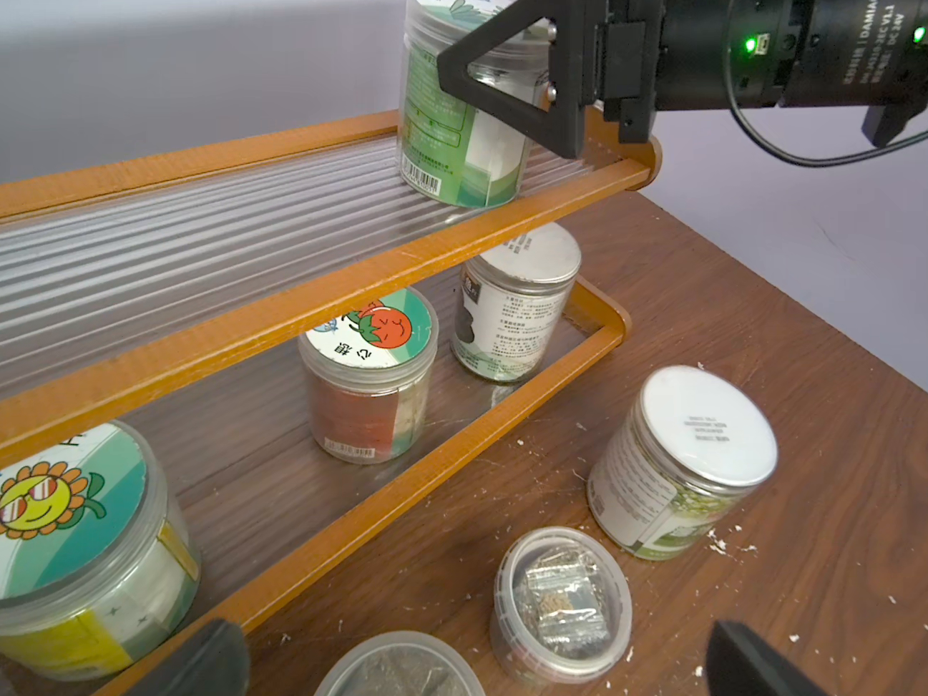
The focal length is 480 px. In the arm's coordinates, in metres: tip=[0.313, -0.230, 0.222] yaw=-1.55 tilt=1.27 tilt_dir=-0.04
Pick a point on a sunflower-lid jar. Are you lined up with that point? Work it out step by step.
Sunflower-lid jar: at (40, 543)
Where the gripper would land if lowered straight down: below the image
Error right in the image ≈ -0.148 m
Error up in the image ≈ 0.051 m
Image right, in the arm's axes = (cos(yaw), sin(yaw)) = (cos(-1.55), sin(-1.55)) = (0.021, -1.000)
Image up, in the arm's axes = (-sin(yaw), cos(yaw)) = (1.000, 0.021)
Move = error right * image right + error up * image up = -0.148 * (0.021, -1.000) + 0.051 * (1.000, 0.021) = (0.048, 0.149) m
Target = tip + move = (0.313, -0.230) + (0.048, 0.149) = (0.361, -0.081) m
Length of the move = sqrt(0.048^2 + 0.149^2) = 0.157 m
Lined up (within 0.02 m)? 0.157 >= 0.02, so no
